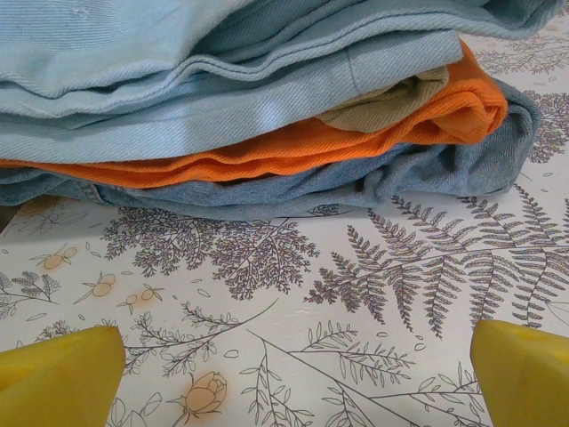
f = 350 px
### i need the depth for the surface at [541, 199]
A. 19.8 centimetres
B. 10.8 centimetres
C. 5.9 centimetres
A

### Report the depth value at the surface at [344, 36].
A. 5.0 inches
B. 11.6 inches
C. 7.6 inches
A

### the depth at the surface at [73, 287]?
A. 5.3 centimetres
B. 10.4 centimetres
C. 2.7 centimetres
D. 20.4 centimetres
D

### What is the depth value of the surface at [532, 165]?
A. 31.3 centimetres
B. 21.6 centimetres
B

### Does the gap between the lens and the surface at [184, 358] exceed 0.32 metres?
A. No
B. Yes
A

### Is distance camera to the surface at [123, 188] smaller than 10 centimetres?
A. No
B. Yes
A

